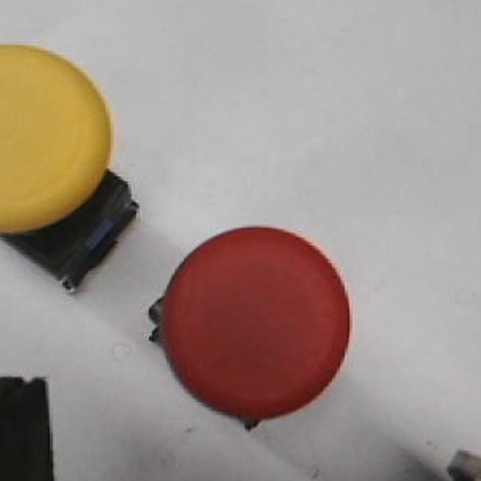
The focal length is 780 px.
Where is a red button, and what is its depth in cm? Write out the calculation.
Position in the image: (257, 315)
Opposite edges: (188, 390), (323, 255)
Span in the image = √((323 - 188)² + (390 - 255)²) = 191 px
Actual span ≈ 3.8 cm
Distance from the camera = focal length · actual span / span in the image = 780 · 3.8 / 191 = 15.5 cm
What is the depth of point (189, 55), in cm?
24.7
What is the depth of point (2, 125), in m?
0.16
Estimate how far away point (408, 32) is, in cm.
26.4
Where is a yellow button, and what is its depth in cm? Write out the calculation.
Position in the image: (10, 130)
Opposite edges: (10, 45), (10, 231)
Span in the image = 231 - 45 = 186 px
Actual span ≈ 3.8 cm
Distance from the camera = focal length · actual span / span in the image = 780 · 3.8 / 186 = 15.9 cm
